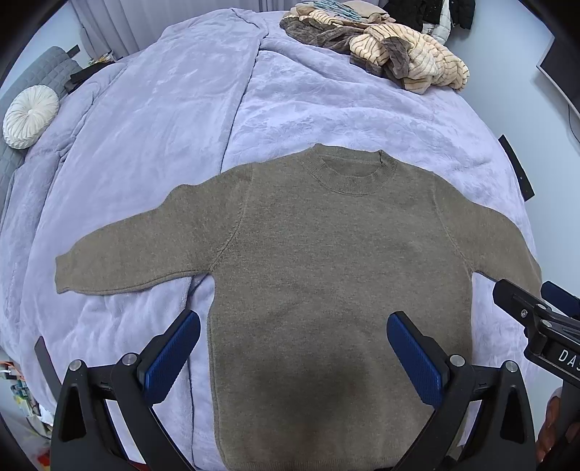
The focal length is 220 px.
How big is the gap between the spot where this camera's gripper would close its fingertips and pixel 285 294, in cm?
16.6

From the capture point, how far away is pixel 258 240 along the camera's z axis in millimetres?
317

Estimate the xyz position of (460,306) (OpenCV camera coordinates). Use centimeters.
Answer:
(27.5, 9.7, 27.7)

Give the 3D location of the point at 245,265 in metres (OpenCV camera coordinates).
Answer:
(-0.064, 0.025, 0.306)

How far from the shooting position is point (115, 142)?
371mm

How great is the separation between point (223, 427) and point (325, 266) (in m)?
0.277

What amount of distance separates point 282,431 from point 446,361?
27.6 cm

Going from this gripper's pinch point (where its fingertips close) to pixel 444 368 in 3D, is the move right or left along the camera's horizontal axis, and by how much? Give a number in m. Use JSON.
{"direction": "right", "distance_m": 0.056}

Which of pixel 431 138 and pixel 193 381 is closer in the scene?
pixel 193 381

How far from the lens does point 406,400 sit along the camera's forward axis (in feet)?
0.744

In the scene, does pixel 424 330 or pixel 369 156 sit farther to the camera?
pixel 369 156

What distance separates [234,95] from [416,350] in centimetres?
55.3

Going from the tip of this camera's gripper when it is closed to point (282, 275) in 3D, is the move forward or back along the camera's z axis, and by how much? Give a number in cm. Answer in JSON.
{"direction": "forward", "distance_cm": 17.2}

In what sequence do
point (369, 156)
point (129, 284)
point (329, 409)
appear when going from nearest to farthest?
point (329, 409), point (129, 284), point (369, 156)

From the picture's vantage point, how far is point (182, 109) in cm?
40.5

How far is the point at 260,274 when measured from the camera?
0.303 metres

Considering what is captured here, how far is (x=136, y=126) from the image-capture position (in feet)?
1.263

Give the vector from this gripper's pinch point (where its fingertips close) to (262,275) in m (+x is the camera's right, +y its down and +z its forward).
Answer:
(-0.039, 0.005, 0.172)

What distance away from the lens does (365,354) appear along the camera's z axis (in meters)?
0.263

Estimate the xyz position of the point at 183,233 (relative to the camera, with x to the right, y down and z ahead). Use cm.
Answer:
(-16.3, -2.1, 31.2)

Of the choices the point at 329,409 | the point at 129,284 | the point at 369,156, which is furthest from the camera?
the point at 369,156

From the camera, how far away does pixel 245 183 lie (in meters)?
0.346

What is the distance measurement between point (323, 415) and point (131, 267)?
1.203 ft

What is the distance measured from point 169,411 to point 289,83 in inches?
26.80

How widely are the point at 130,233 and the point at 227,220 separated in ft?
0.608

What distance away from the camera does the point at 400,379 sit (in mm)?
244
